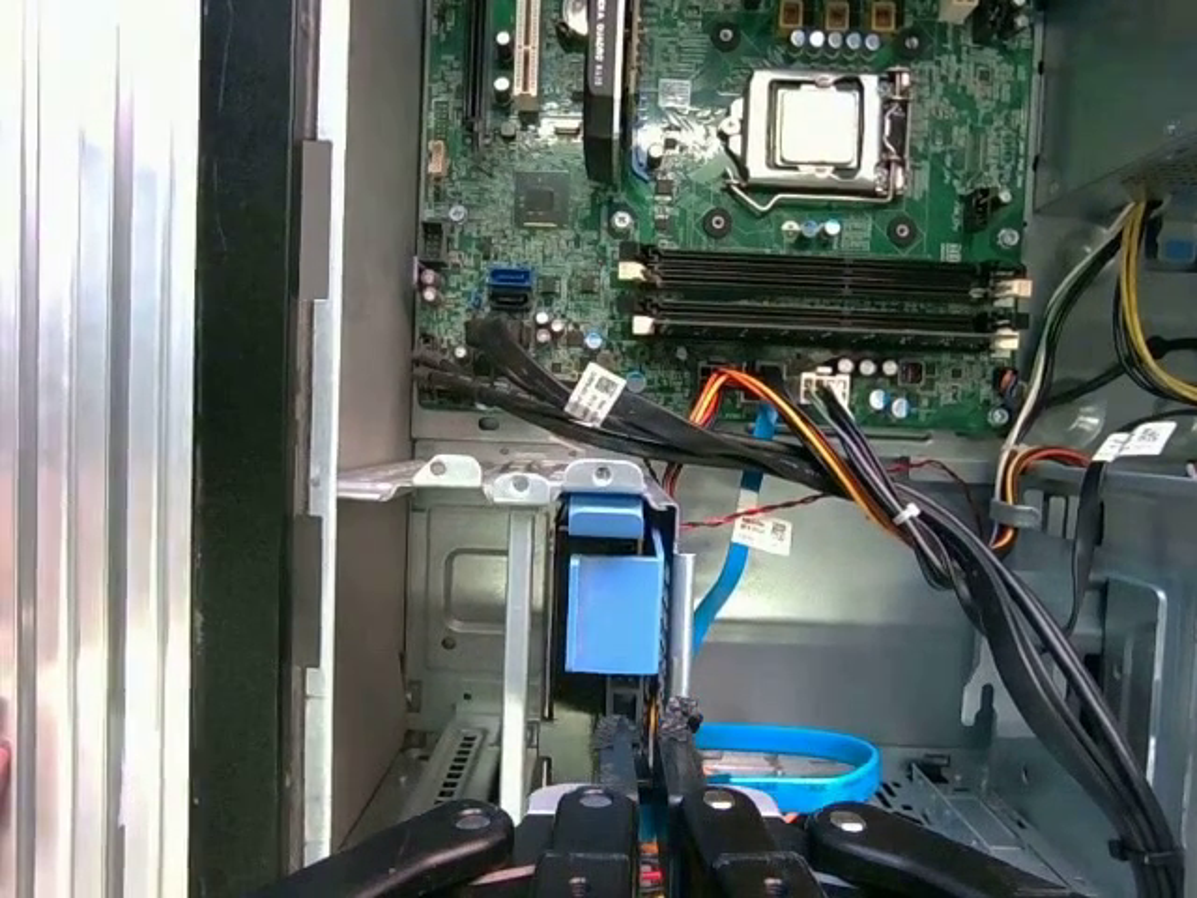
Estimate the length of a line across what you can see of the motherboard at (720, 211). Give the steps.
Physical span: about 24.2 cm
Endpoints: (422, 207), (1022, 217)
Span in pixels = sqrt((1022 - 422)^2 + (217 - 207)^2) = 600 px
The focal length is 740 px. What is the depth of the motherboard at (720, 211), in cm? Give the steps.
Distance = focal length * physical span / span in pixels = 740 * 24.2 / 600 = 29.8 cm
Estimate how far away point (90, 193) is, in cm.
31.7
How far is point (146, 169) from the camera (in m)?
0.316
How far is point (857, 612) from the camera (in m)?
0.323
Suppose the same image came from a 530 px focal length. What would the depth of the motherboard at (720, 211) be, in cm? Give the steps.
Distance = focal length * physical span / span in pixels = 530 * 24.2 / 600 = 21.4 cm
